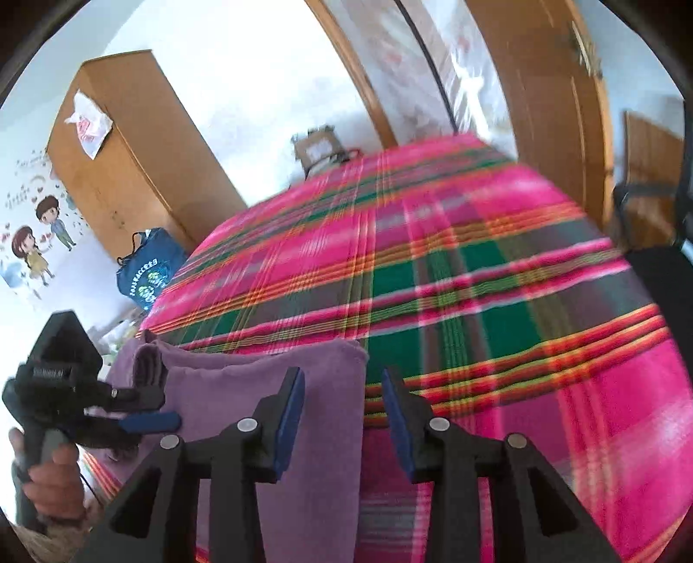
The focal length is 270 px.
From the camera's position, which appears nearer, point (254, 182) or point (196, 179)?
point (196, 179)

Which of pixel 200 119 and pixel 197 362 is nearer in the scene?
pixel 197 362

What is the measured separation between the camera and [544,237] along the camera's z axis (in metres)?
0.168

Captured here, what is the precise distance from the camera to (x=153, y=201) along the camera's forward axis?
980mm

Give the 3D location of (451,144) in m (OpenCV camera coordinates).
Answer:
(0.202, -0.303, 0.412)

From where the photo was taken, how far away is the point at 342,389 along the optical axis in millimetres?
141

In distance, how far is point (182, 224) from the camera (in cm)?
109.9

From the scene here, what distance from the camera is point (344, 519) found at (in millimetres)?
96

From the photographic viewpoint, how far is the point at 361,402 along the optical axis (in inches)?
5.23

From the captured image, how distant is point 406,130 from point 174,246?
1408 millimetres

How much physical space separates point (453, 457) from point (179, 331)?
38.5 cm

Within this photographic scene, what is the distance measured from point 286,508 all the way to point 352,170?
55.3 cm

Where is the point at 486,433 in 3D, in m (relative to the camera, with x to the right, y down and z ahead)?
(0.070, 0.064, 0.106)

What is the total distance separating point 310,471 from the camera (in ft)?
0.388

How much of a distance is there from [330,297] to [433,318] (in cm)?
9.6

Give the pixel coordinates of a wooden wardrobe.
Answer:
(130, 152)

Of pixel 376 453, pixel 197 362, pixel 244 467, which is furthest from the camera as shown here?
pixel 197 362

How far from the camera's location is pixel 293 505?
10.8cm
